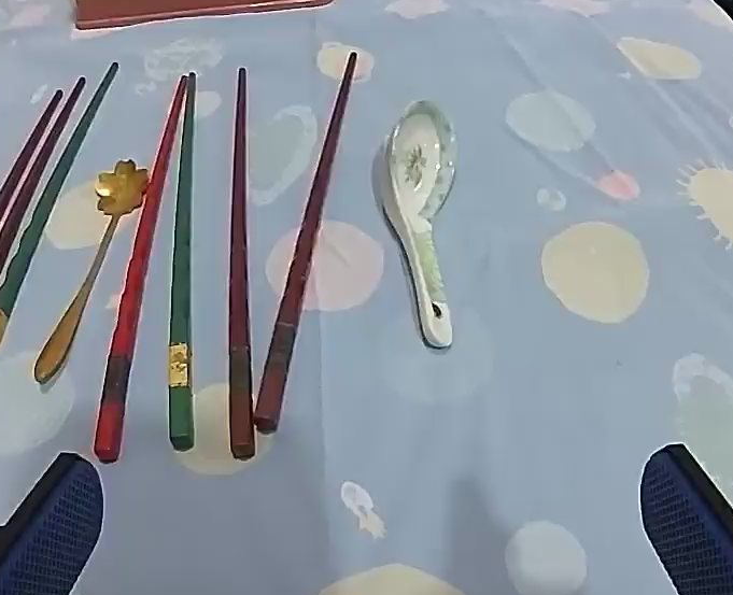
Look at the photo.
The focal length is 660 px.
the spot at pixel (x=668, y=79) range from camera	13.6 in
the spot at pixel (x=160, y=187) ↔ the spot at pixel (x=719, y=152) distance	10.8 in
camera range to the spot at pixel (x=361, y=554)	7.1 in
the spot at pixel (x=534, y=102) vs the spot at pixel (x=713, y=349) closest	The spot at pixel (x=713, y=349)
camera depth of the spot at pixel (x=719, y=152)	11.8 in
